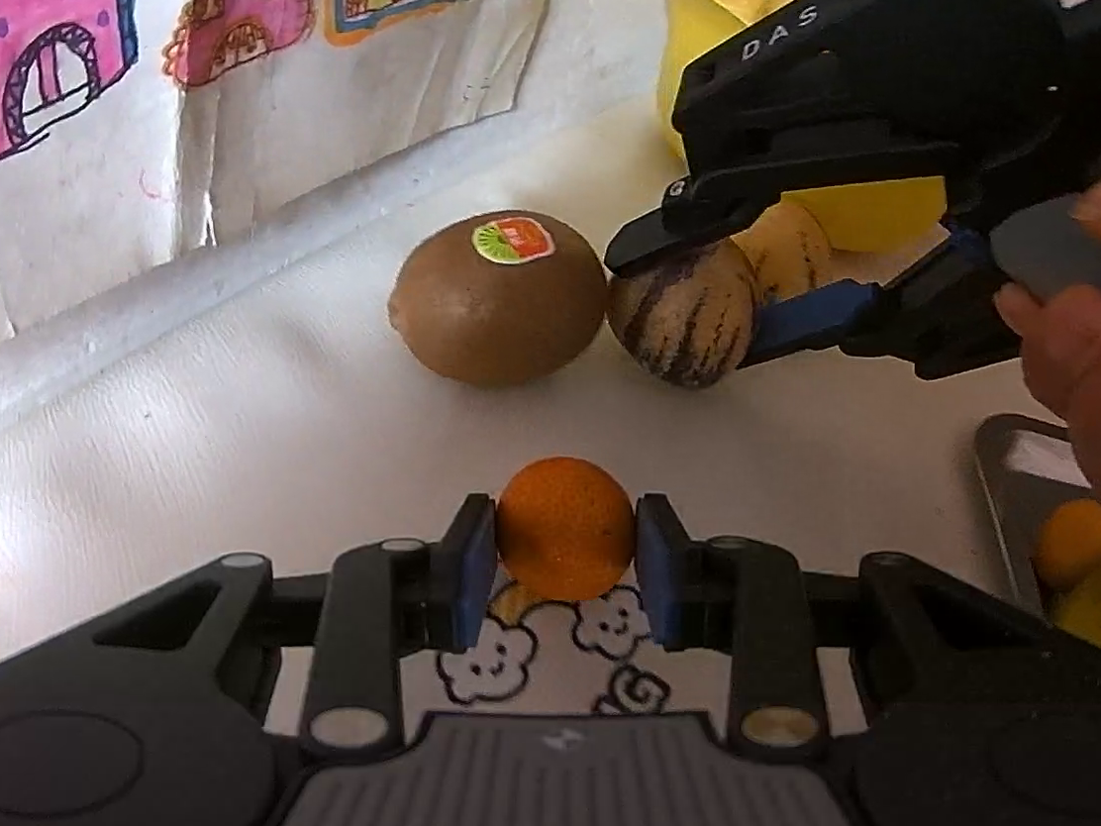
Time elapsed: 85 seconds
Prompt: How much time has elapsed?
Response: 85 seconds have elapsed.

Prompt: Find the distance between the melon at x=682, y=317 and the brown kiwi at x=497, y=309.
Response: 5.3 cm

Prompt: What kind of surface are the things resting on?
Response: A whitish, smooth tabletop

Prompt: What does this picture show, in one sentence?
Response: A gripper holds a small orange fruit above a pale surface, while another gripper reaches for a striped round fruit beside a brown fruit with a sticker.

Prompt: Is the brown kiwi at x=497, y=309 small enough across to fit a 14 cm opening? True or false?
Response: true

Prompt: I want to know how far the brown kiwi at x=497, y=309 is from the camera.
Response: 19.8 cm

